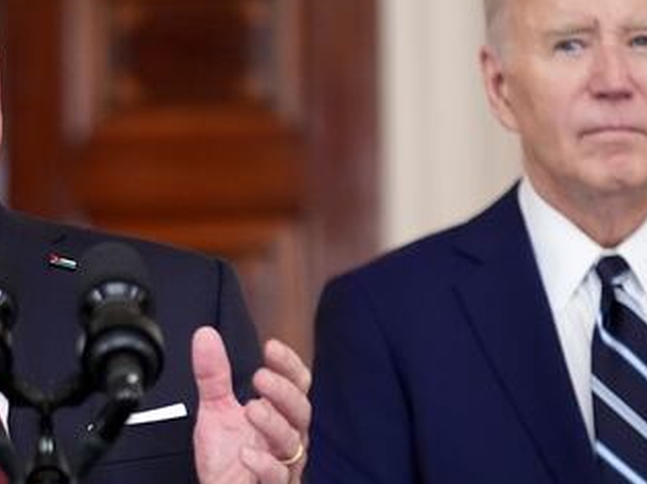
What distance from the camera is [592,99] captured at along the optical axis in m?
6.28

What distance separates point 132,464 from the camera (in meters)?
4.83

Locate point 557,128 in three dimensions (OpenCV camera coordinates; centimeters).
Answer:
(29, -14, 631)

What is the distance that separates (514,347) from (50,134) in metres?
5.51

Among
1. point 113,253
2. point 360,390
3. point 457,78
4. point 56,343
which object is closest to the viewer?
point 113,253

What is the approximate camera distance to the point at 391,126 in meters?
11.3

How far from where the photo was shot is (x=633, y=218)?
6360 millimetres

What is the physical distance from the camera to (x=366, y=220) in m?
11.4

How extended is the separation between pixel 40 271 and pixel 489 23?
1586 mm

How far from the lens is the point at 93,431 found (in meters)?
3.82

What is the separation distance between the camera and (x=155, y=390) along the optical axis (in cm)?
494

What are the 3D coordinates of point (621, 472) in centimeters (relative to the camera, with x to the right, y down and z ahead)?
(35, 27, 608)

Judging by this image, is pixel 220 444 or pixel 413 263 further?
pixel 413 263

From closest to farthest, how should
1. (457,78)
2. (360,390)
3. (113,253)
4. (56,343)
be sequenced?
(113,253) < (56,343) < (360,390) < (457,78)

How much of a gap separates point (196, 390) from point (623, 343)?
1269 mm

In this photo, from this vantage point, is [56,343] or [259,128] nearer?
[56,343]

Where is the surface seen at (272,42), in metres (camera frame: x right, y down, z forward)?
(-0.12, -0.45, 11.60)

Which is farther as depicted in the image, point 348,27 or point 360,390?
point 348,27

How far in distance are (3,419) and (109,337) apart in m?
1.04

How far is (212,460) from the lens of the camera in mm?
4266

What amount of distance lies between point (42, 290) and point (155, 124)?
21.3 feet

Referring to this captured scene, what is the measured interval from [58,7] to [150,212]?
0.52 m

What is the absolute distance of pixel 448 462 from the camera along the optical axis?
614 cm
